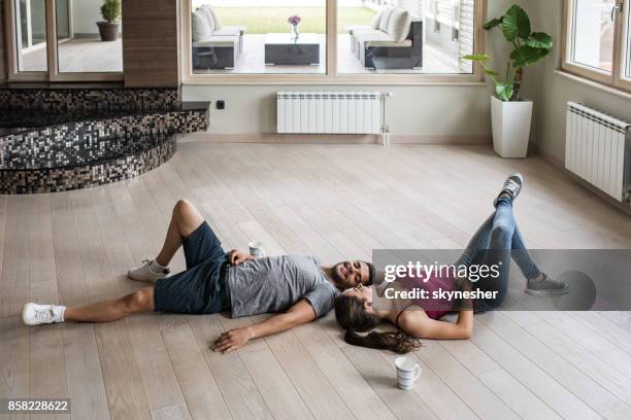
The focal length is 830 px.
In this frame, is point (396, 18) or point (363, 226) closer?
point (363, 226)

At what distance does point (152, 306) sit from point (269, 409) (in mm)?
975

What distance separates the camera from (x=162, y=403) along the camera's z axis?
125 inches

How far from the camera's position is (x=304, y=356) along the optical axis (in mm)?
3568

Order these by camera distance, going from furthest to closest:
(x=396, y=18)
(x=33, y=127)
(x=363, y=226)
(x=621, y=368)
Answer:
(x=396, y=18) > (x=33, y=127) > (x=363, y=226) > (x=621, y=368)

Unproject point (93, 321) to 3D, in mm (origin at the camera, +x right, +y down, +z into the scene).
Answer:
(-1033, 520, 3863)

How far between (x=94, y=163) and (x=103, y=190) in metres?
0.26

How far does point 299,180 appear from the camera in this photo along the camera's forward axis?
6.63 meters

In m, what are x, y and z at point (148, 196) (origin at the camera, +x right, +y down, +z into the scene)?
(-1.22, -0.10, 6.10)

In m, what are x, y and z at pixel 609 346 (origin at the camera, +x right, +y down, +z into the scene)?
(1.30, 0.60, 3.66)

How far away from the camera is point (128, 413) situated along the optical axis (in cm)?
309

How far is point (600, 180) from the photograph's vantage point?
5.97m

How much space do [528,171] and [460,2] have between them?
76.4 inches

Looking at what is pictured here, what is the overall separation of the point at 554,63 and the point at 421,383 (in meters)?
4.68

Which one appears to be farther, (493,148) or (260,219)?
(493,148)

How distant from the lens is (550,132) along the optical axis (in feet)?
24.0

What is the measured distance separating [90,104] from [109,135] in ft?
2.05

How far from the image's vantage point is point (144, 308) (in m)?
3.84

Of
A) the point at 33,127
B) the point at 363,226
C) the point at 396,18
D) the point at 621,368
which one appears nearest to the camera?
the point at 621,368

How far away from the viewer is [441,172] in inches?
274

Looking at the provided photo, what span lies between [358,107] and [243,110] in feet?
3.63

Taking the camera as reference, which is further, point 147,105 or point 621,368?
point 147,105

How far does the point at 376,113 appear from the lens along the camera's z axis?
26.1 feet
